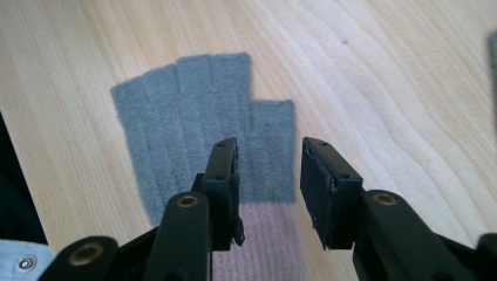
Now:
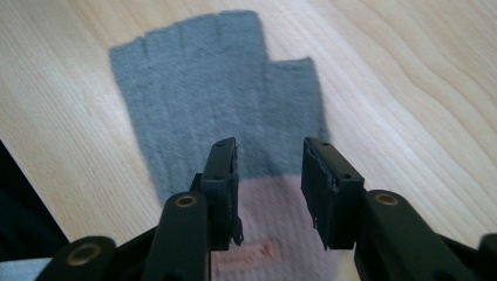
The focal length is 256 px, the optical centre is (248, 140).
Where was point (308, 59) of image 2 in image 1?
[290, 101]
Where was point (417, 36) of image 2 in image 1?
[408, 95]
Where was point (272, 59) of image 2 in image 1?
[258, 98]
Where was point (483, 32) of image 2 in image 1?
[480, 100]
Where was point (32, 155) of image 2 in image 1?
[30, 149]
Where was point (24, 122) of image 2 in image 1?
[30, 119]
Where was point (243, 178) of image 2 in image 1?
hidden
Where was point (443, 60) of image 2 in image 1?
[432, 123]
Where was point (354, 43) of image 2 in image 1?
[341, 93]
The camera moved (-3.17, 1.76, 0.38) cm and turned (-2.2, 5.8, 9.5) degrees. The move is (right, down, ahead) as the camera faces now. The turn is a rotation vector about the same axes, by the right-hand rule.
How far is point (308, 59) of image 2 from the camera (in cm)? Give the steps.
Match in image 1: (290, 101)
Lens distortion: small
Corrected for the turn = (290, 101) rotated by (2.2, -5.8, -9.5) degrees = (256, 87)
Parallax in x = 256 - 308 = -52 px
Pixels from centre = 256 - 248 = 8 px
Depth = (focal length · move right - pixels from centre · move ahead) / parallax = (256 · (-3.17) - 8 · 0.38) / (-52) = (-811.52 - 3.04) / (-52) = -814.56 / (-52) = 15.7 cm
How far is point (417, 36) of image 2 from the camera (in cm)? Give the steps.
Match in image 1: (408, 95)
Lens distortion: small
Corrected for the turn = (408, 95) rotated by (2.2, -5.8, -9.5) degrees = (366, 65)
Parallax in x = 366 - 417 = -51 px
Pixels from centre = 366 - 248 = 118 px
Depth = (focal length · move right - pixels from centre · move ahead) / parallax = (256 · (-3.17) - 118 · 0.38) / (-51) = (-811.52 - 44.84) / (-51) = -856.36 / (-51) = 16.8 cm
